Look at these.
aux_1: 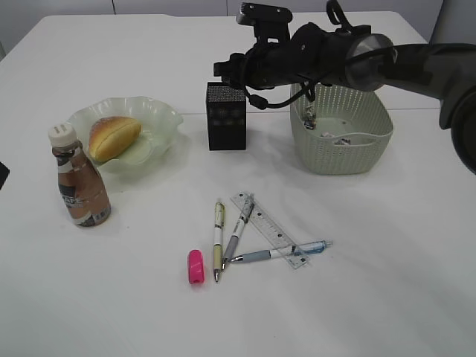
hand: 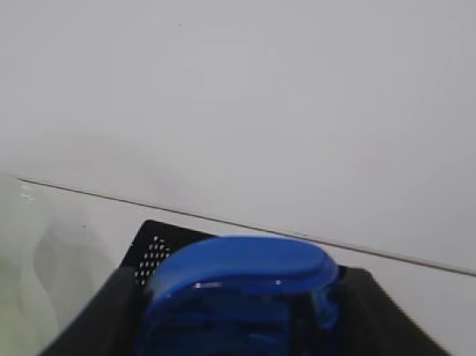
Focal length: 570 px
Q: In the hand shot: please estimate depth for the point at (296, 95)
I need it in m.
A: 0.348
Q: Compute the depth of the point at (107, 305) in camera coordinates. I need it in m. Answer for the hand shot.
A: 0.099
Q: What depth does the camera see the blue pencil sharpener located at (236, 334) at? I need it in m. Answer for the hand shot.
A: 0.103
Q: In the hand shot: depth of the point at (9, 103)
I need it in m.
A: 0.415
